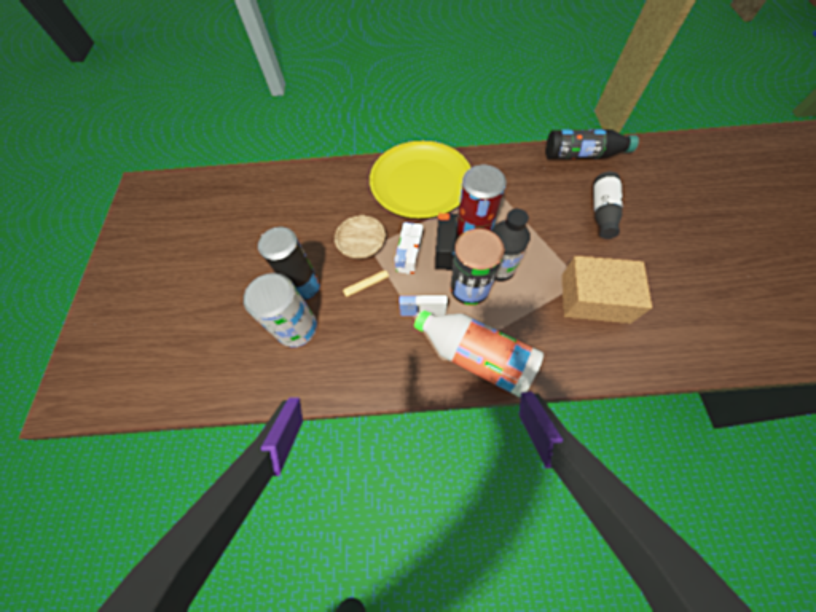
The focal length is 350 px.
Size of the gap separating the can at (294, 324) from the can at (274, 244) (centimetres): 1.6
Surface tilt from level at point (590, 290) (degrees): 0
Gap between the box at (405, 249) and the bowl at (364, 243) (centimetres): 3.1
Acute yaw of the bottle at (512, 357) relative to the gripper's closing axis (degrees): 31
